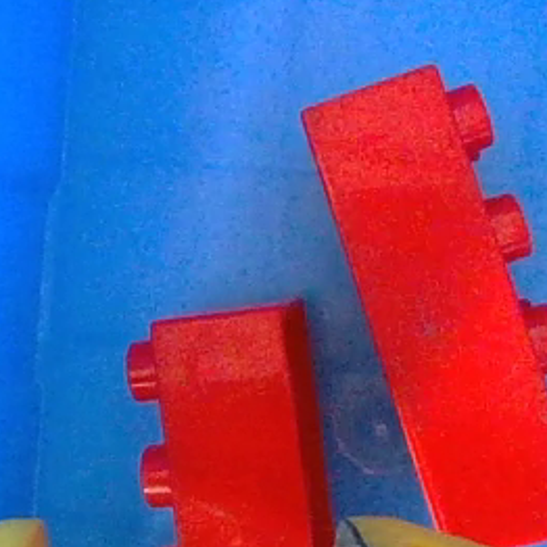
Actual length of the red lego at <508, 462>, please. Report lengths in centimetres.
Around 6.4 cm long.
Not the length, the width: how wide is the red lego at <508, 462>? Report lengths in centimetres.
About 1.9 cm.
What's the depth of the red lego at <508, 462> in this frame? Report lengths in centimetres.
Around 10.7 cm.
